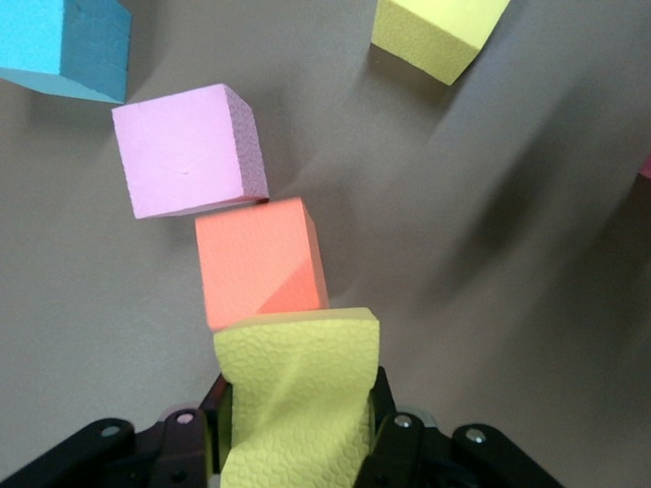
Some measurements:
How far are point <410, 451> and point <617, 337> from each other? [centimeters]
About 24.5 centimeters, straight-line.
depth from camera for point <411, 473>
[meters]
0.087 meters from the camera.
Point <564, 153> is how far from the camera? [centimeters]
It's about 25.6 centimeters away.
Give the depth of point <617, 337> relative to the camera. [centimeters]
Maybe 26.8 centimeters.
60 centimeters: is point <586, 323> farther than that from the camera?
No.
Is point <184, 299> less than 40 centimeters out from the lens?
Yes.
